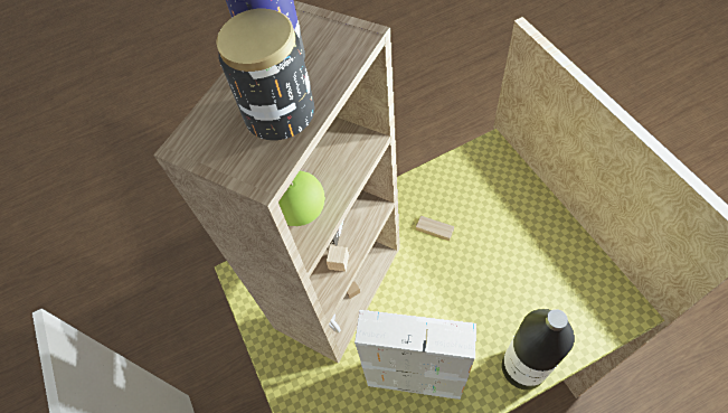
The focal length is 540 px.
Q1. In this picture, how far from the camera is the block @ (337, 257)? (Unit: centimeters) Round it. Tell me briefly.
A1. 100cm from the camera.

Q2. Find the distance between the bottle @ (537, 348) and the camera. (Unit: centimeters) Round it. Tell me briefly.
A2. Looks like 92cm.

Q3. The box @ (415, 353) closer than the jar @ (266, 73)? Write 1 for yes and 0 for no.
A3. 0

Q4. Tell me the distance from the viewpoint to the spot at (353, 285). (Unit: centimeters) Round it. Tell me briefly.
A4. The spot at (353, 285) sits about 122cm away.

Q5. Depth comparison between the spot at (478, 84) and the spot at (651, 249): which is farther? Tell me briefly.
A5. The spot at (478, 84) is further away.

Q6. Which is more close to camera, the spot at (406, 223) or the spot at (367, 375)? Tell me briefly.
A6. The spot at (367, 375).

